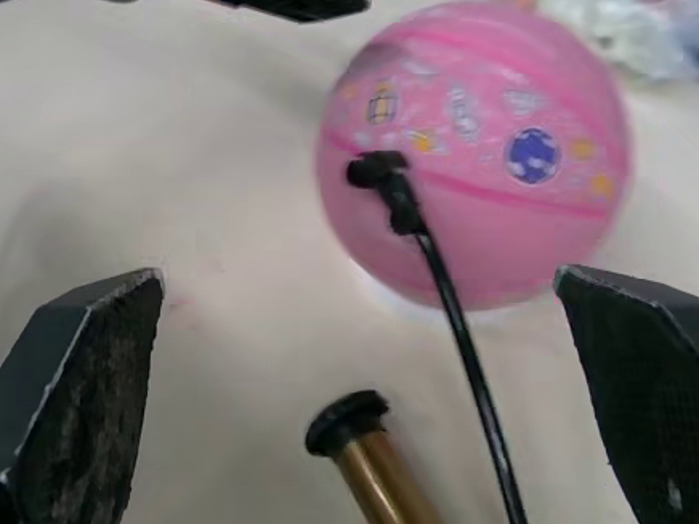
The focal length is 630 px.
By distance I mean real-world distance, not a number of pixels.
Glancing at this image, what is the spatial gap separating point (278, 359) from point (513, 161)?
0.17 m

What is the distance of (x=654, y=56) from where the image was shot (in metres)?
0.58

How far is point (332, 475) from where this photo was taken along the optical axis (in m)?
0.31

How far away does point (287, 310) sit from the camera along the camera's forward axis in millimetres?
387

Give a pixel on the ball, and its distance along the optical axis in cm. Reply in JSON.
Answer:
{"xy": [491, 149], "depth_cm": 28.0}

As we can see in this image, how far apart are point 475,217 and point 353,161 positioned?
0.06 meters

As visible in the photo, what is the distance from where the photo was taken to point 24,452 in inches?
2.16

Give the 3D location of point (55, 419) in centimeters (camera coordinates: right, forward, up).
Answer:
(-2.9, 6.0, -1.6)

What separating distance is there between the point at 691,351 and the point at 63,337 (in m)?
0.07

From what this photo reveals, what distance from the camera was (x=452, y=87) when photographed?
0.936ft

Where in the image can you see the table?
(186, 189)

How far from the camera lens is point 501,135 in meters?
0.28

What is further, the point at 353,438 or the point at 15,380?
the point at 353,438

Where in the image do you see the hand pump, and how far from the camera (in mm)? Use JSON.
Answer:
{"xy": [403, 510], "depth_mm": 276}

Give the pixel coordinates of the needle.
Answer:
(382, 173)

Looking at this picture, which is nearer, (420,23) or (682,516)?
(682,516)

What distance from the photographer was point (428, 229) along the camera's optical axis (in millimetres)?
285

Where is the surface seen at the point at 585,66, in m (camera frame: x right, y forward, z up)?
(0.109, 0.293, 0.090)

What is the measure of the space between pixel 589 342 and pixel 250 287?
0.32 m

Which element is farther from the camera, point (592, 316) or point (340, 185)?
point (340, 185)

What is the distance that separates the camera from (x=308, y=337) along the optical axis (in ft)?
1.22
